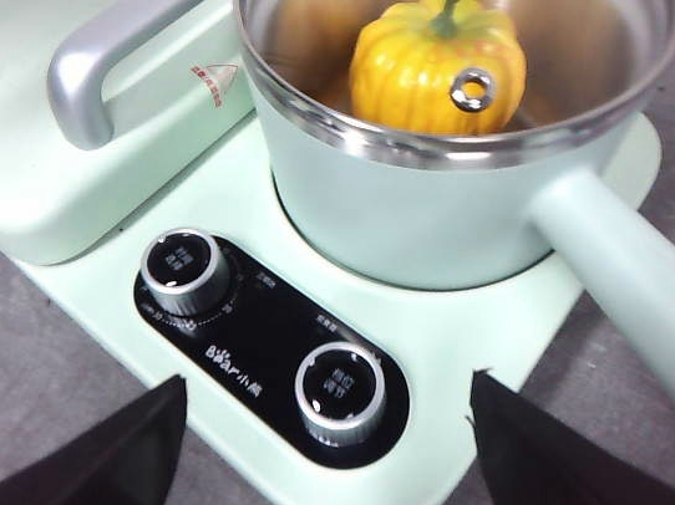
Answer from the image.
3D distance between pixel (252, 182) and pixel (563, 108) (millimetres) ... 151
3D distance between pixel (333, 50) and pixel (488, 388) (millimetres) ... 211
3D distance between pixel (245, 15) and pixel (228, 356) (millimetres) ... 133
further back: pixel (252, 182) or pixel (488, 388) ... pixel (252, 182)
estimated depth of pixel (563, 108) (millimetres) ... 264
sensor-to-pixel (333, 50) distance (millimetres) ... 277
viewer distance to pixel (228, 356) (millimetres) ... 229
